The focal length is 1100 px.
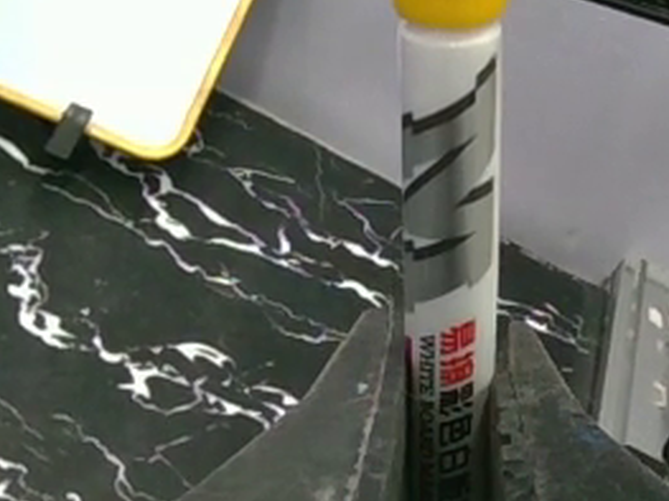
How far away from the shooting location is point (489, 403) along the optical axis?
0.394 feet

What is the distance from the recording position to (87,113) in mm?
592

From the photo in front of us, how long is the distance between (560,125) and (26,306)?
1.180 ft

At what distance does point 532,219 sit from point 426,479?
65.1 cm

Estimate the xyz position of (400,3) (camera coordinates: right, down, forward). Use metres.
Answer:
(0.006, -0.023, 0.101)

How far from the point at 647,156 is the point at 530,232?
10.0 centimetres

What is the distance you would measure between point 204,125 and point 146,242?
4.76 inches

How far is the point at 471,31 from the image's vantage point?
100 millimetres

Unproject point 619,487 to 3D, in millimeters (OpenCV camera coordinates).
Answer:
(23, 19, 87)

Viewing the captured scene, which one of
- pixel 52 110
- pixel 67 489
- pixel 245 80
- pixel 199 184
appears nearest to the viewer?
pixel 67 489

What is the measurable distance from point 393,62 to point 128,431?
1.080 ft

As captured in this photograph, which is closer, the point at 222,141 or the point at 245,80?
the point at 222,141

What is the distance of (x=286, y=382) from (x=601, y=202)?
0.291 metres

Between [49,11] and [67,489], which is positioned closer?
[67,489]

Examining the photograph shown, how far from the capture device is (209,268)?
1.959 feet

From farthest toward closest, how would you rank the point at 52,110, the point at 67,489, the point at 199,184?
the point at 199,184, the point at 52,110, the point at 67,489

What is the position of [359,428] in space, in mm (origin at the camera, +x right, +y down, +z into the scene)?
(3, 16, 103)

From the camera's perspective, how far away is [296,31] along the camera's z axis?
731 millimetres

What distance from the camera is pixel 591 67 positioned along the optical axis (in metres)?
0.684

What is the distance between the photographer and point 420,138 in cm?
10.8

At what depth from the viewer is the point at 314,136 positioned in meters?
0.776

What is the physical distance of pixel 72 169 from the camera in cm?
61.2
